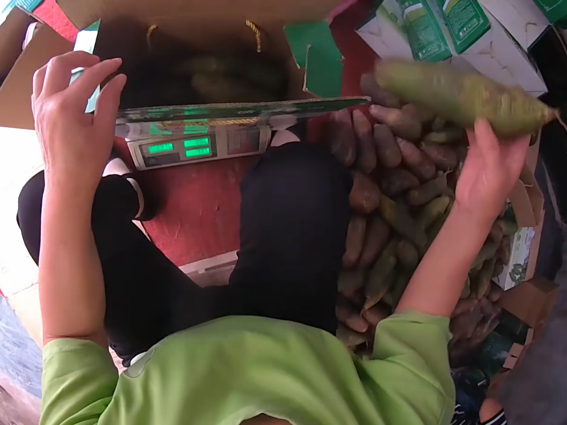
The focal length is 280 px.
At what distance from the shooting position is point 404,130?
726mm

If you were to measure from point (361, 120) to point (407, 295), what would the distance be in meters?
0.498

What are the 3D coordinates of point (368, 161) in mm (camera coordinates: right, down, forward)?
(229, -129, 713)

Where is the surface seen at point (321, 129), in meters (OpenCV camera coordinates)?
(0.101, -0.206, 0.687)

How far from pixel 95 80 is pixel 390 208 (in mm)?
747

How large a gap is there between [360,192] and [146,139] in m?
0.536

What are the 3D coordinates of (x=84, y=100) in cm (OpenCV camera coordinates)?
(-14.5, -8.3, 15.6)

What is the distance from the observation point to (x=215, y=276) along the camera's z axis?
538 millimetres

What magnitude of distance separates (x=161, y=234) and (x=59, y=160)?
21.50 inches

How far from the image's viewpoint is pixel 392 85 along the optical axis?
0.259 meters

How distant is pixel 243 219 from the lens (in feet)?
1.149

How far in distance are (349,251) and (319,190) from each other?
48.0 cm

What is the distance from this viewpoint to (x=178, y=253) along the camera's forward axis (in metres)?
0.691

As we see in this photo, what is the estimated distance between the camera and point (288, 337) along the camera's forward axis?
0.993 feet

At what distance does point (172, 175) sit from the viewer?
0.646 m

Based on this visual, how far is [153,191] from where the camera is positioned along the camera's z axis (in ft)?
2.110

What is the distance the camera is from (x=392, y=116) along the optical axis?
0.715m

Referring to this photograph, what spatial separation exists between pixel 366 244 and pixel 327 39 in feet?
1.870
